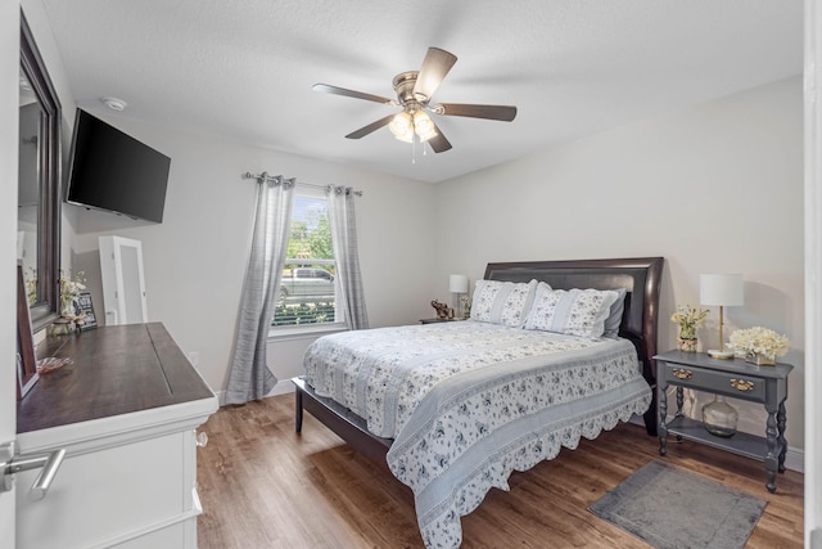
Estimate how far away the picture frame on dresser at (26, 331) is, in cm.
97.5
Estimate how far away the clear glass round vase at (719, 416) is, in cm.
264.5
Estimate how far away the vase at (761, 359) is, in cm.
244.3
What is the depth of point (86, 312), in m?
2.338
